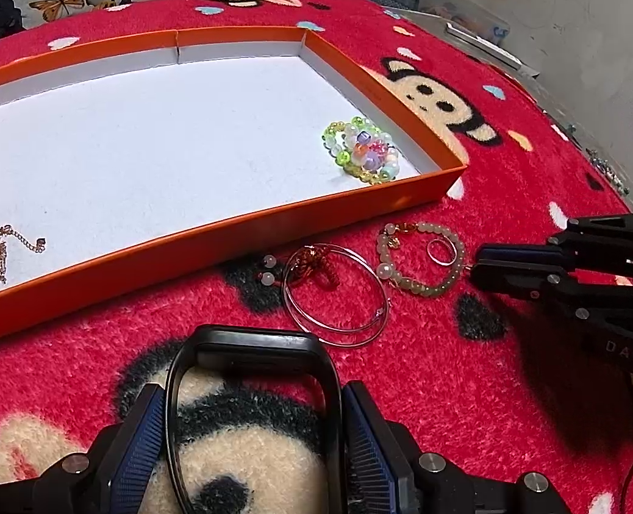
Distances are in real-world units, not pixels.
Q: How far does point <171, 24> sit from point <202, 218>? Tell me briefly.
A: About 264mm apart.
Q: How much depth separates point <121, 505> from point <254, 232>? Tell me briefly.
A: Roughly 89mm.
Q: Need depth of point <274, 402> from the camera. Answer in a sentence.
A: It's about 127mm away.
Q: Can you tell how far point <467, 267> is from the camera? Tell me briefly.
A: Maybe 203mm.
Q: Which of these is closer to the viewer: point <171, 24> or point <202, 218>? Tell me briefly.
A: Closer: point <202, 218>
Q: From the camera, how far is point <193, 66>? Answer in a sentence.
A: It's about 248mm away.
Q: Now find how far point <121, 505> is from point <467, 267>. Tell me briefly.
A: About 198mm.
